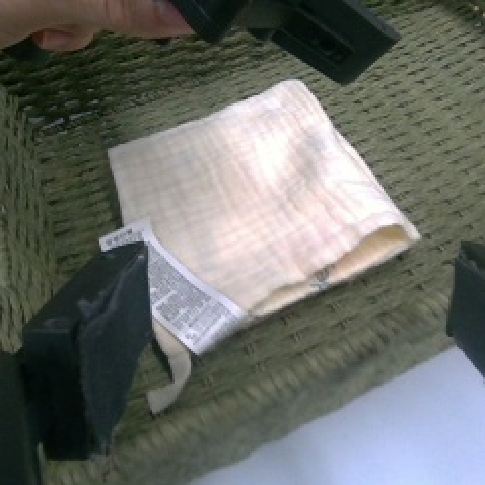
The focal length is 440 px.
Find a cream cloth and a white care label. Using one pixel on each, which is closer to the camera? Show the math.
Cream cloth: pixel (250, 183), depth: about 26.1 cm
White care label: pixel (199, 315), depth: about 22.0 cm
Depths: 22.0 < 26.1
Closer to the camera: white care label
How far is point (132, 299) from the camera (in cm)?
8.4
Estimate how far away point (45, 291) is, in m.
0.222
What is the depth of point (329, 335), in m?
0.235
